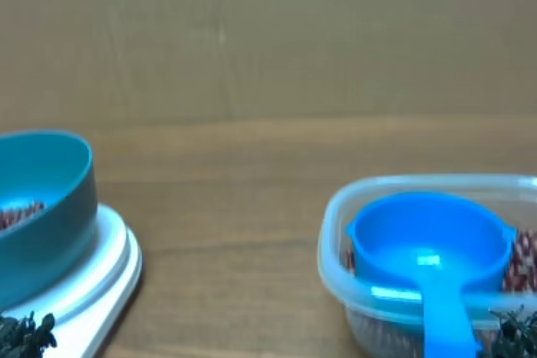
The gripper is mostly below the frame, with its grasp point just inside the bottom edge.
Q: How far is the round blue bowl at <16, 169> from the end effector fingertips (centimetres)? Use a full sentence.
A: The round blue bowl at <16, 169> is located 36.5 cm from the end effector's fingertips.
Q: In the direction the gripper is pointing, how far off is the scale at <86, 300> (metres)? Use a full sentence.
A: Looking down the gripper's axis, the fingertips are behind the scale at <86, 300> by 0.175 m.
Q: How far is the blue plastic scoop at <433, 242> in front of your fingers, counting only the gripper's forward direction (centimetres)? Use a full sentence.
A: The along-axis distance from the fingertips to the blue plastic scoop at <433, 242> works out to 18.8 cm.
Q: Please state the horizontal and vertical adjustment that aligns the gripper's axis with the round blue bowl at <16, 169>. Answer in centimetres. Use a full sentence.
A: Aligning the claw with the round blue bowl at <16, 169> in the gripper's frame takes 21.4 cm left and 8.5 cm down.
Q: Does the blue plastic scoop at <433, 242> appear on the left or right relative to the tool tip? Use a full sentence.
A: In this image, the blue plastic scoop at <433, 242> sits on the gripper's right.
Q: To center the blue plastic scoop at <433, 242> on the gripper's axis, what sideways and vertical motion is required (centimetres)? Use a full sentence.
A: In the gripper frame, pointing the fingers straight at the blue plastic scoop at <433, 242> calls for a shift of 10.7 cm right and 9.5 cm down.
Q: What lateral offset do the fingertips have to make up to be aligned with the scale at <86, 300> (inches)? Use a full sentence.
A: With respect to the gripper tips, the lateral displacement of the scale at <86, 300> is 4.8 in left.
